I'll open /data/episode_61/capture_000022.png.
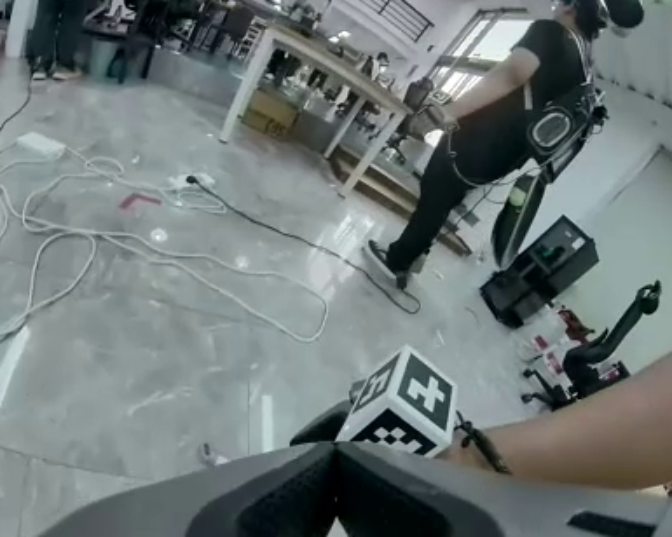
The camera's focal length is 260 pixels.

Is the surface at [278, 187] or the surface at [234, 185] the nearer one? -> surface at [234, 185]
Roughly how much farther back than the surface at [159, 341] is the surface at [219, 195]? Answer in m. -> 0.56
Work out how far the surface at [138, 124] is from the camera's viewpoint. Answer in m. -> 1.17
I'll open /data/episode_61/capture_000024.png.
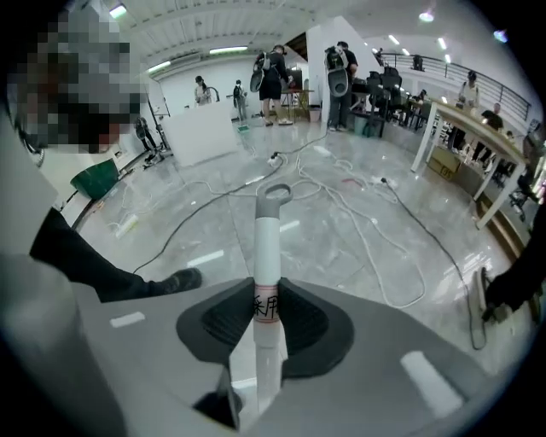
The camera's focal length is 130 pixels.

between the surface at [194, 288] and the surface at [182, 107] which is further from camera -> surface at [182, 107]
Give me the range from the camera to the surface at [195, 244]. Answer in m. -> 0.56
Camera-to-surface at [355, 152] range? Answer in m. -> 1.17
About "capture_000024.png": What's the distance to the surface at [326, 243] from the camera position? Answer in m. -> 0.51
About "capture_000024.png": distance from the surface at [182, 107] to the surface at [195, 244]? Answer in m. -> 5.80
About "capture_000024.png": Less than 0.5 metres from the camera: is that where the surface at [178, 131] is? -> no
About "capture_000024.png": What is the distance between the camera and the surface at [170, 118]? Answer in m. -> 0.93
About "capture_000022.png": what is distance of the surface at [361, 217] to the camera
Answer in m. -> 1.89
